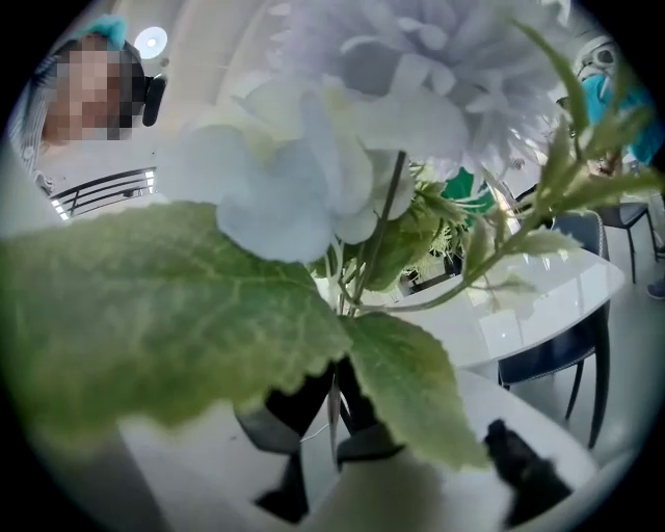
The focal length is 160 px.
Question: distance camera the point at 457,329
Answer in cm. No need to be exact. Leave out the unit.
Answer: 42

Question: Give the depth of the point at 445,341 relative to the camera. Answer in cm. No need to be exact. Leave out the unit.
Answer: 41

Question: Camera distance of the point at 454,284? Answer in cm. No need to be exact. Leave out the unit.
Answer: 77

